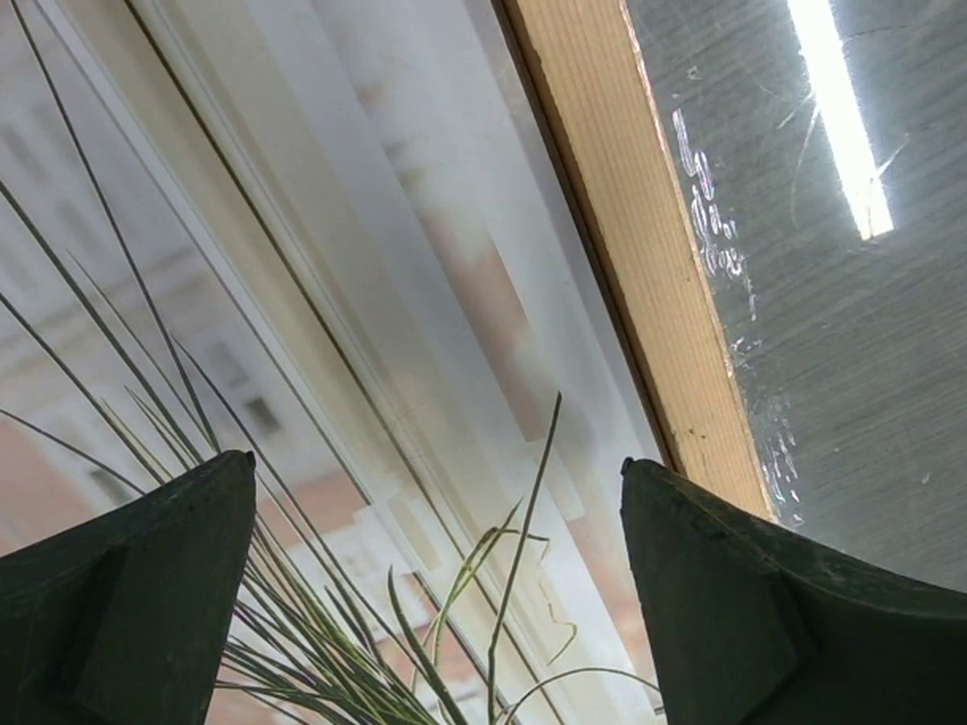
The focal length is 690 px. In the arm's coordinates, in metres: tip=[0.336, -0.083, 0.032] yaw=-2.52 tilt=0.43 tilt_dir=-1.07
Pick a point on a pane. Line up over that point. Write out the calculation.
Pane: pixel (913, 118)
Where the gripper would land: (434, 439)
Gap right in the image: about 0.098 m
Gap up in the image: about 0.070 m
Image right, in the arm's axes = (cos(yaw), sin(yaw)) = (cos(-2.52), sin(-2.52)) = (-0.813, -0.582)
Image up, in the arm's axes = (-sin(yaw), cos(yaw)) = (0.582, -0.813)
Move = gap right * image right + gap up * image up = 0.098 * (-0.813, -0.582) + 0.070 * (0.582, -0.813) = (-0.039, -0.114) m
New position = tip + move = (0.336, -0.083) + (-0.039, -0.114) = (0.297, -0.197) m
Distance to move = sqrt((-0.039)^2 + (-0.114)^2) = 0.120 m
Lined up before moving (within 0.02 m)? 0.120 >= 0.02, so no
